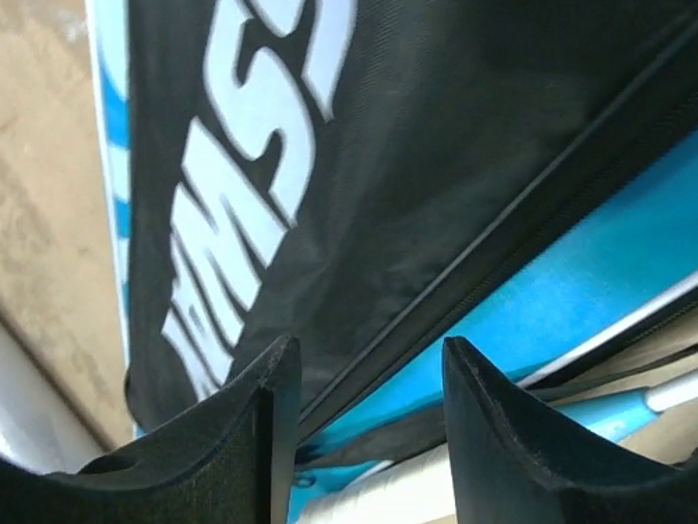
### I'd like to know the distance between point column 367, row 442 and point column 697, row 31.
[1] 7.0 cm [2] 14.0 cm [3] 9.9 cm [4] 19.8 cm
4

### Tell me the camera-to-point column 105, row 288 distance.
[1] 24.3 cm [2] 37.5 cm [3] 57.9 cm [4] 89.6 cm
2

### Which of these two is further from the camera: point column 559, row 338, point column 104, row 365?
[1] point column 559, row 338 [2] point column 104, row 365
2

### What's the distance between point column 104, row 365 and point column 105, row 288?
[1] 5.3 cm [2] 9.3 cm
2

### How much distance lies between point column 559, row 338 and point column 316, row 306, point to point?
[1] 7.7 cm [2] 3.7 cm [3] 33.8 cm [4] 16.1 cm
1

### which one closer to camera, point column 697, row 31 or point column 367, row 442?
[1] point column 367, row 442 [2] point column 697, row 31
2

